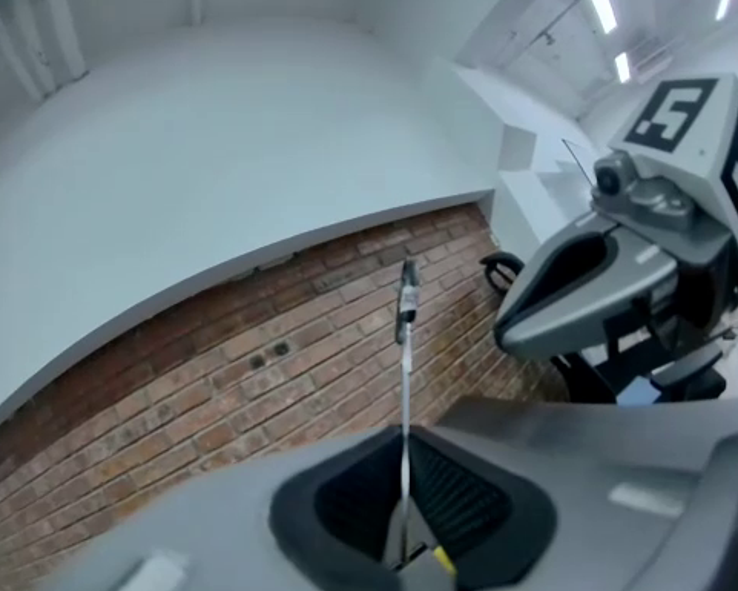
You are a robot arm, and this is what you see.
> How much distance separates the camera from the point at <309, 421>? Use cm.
Roughly 57.6 centimetres.
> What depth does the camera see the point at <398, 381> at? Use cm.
Roughly 69.0 centimetres.
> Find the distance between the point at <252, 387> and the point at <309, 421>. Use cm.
Roughly 17.7 centimetres.
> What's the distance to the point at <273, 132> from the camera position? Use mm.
Roughly 649 millimetres.
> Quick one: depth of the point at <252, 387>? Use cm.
Roughly 55.9 centimetres.
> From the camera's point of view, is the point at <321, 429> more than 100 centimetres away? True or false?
False.
